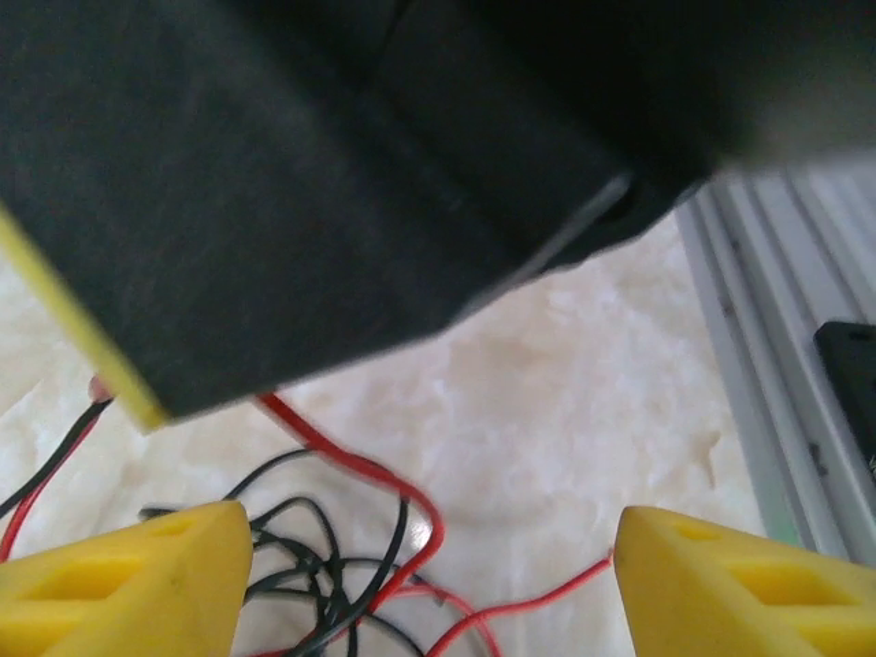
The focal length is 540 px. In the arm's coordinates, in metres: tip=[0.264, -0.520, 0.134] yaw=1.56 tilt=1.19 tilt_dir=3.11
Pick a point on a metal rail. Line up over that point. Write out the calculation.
Metal rail: at (780, 315)
Spot straight below the gripper: (433, 529)
Gap right in the picture ≈ 0.197 m
Gap up in the picture ≈ 0.166 m
Picture right, in the arm's axes = (cos(yaw), sin(yaw)) = (cos(1.56), sin(1.56)) = (0.011, 1.000)
Picture up, in the arm's axes = (-sin(yaw), cos(yaw)) = (-1.000, 0.011)
Move = gap right × picture right + gap up × picture up = 0.197 × (0.011, 1.000) + 0.166 × (-1.000, 0.011) = (-0.164, 0.199) m
New position = tip + move = (0.264, -0.520) + (-0.164, 0.199) = (0.100, -0.321) m
Length of the move = √((-0.164)² + 0.199²) = 0.258 m
Lined up before moving (within 0.02 m)? 0.258 ≥ 0.02, so no
